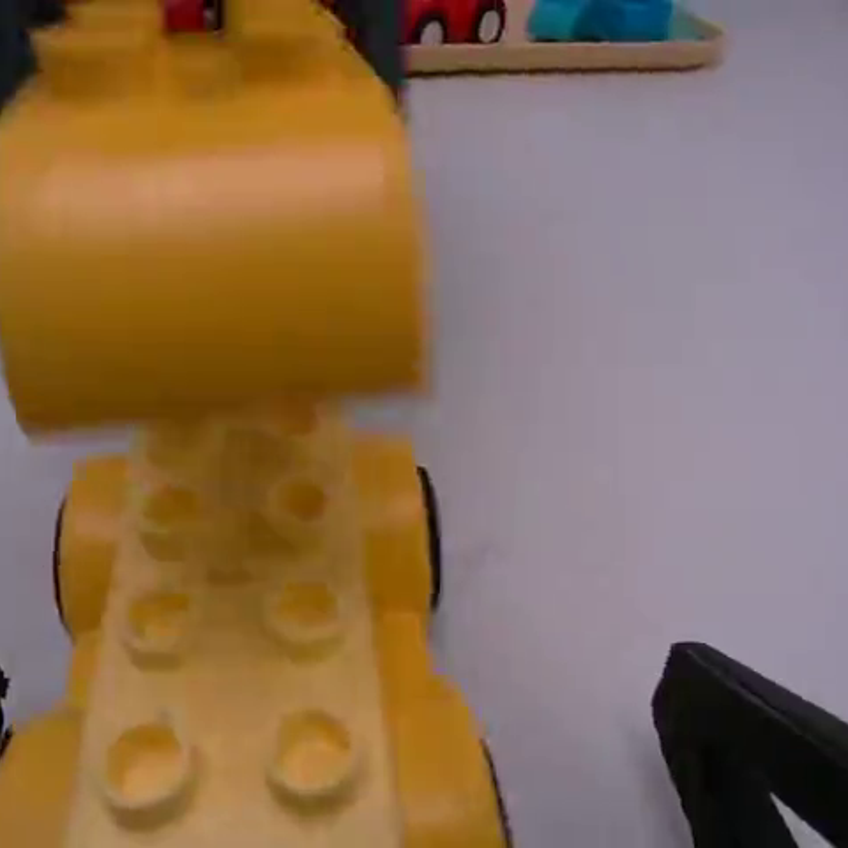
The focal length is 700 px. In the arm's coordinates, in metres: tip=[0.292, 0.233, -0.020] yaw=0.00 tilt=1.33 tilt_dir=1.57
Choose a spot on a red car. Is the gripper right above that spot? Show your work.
Red car: at (430, 30)
Going straight down, the gripper lands at: (334, 686)
Offset right in the image ≈ 0.054 m
Offset up in the image ≈ 0.377 m
Image right, in the arm's axes = (cos(yaw), sin(yaw)) = (cos(0.00), sin(0.00)) = (1.000, 0.000)
Image up, in the arm's axes = (-sin(yaw), cos(yaw)) = (0.000, 1.000)
Move = offset right × image right + offset up × image up = 0.054 × (1.000, 0.000) + 0.377 × (0.000, 1.000) = (0.054, 0.377) m
Target = tip + move = (0.292, 0.233) + (0.054, 0.377) = (0.346, 0.610) m
Length of the move = √(0.054² + 0.377²) = 0.381 m
Lined up (within 0.02 m)? 0.381 ≥ 0.02, so no
